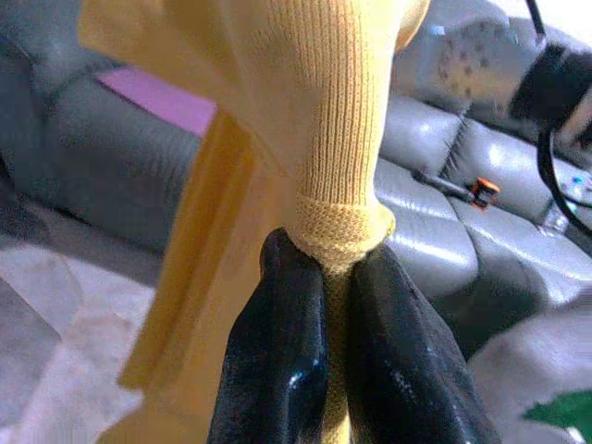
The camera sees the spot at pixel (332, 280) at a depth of 0.07 m.
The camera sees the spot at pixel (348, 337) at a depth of 0.07 m.
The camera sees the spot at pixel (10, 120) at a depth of 0.84 m.
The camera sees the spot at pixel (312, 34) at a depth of 0.06 m.
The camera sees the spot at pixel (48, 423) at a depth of 0.70 m.
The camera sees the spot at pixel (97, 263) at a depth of 0.96 m.
